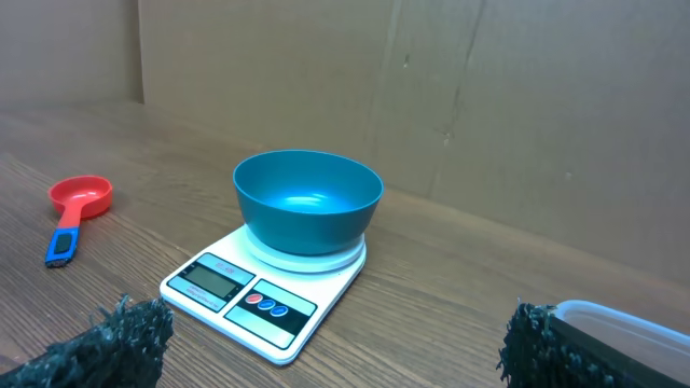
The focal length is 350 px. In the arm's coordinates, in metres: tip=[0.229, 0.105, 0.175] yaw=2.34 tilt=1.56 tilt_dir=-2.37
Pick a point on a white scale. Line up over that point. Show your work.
White scale: pixel (262, 292)
Where the gripper would land: below the image
Error right in the image ≈ -0.055 m
Error up in the image ≈ 0.191 m
Image right, in the arm's axes = (cos(yaw), sin(yaw)) = (cos(2.34), sin(2.34)) = (-0.696, 0.718)
Image up, in the arm's axes = (-sin(yaw), cos(yaw)) = (-0.718, -0.696)
Move = error right × image right + error up × image up = -0.055 × (-0.696, 0.718) + 0.191 × (-0.718, -0.696) = (-0.099, -0.172) m
Goal = tip + move = (0.229, 0.105) + (-0.099, -0.172) = (0.130, -0.067) m
Distance to move = √((-0.099)² + (-0.172)²) = 0.198 m
Lined up before moving (within 0.02 m)? 0.198 ≥ 0.02, so no
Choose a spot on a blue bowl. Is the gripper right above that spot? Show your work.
Blue bowl: pixel (309, 192)
Where the gripper would land: below the image
Error right in the image ≈ -0.028 m
Error up in the image ≈ 0.357 m
Image right, in the arm's axes = (cos(yaw), sin(yaw)) = (cos(2.34), sin(2.34)) = (-0.696, 0.718)
Image up, in the arm's axes = (-sin(yaw), cos(yaw)) = (-0.718, -0.696)
Move = error right × image right + error up × image up = -0.028 × (-0.696, 0.718) + 0.357 × (-0.718, -0.696) = (-0.237, -0.269) m
Goal = tip + move = (0.229, 0.105) + (-0.237, -0.269) = (-0.008, -0.164) m
Distance to move = √((-0.237)² + (-0.269)²) = 0.359 m
Lined up (within 0.02 m)? 0.359 ≥ 0.02, so no
